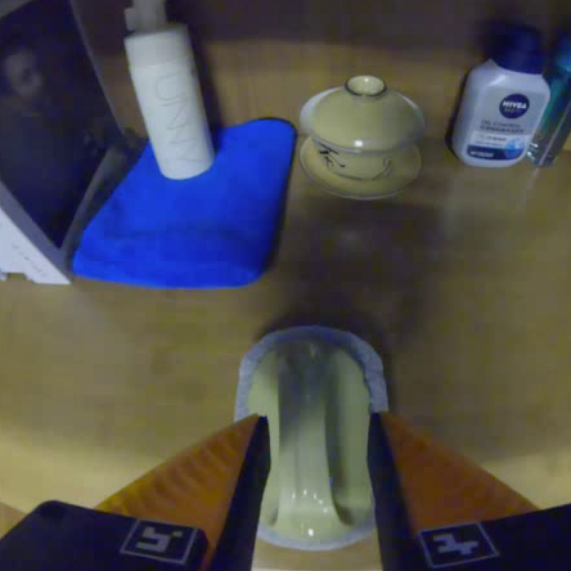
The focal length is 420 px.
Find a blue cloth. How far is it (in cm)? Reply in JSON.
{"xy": [198, 212], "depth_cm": 25.3}
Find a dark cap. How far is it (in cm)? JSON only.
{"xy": [520, 50], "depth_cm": 21.2}
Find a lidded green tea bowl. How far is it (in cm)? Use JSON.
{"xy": [362, 125], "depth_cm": 23.5}
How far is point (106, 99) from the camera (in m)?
0.27
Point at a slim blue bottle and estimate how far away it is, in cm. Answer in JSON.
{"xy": [566, 97], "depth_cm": 25.0}
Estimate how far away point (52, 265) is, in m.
0.23
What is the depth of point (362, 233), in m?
0.27
